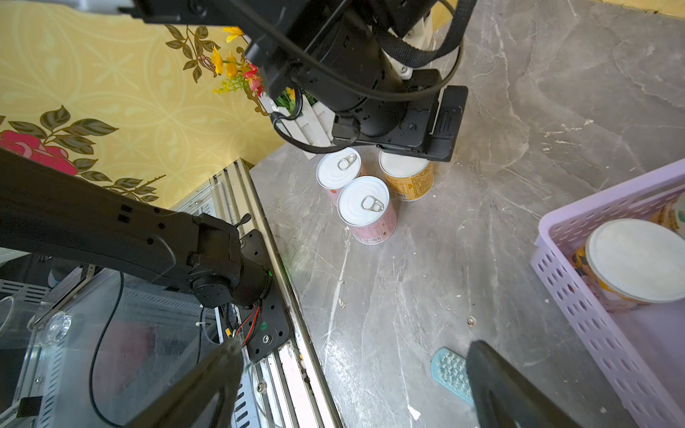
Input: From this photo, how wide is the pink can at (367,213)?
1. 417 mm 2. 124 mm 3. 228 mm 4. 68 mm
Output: 4
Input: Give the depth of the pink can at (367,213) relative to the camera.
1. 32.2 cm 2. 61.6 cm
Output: 1
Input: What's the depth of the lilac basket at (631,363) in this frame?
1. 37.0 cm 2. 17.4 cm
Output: 2
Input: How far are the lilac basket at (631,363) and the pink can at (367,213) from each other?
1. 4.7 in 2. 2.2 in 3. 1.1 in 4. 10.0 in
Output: 4
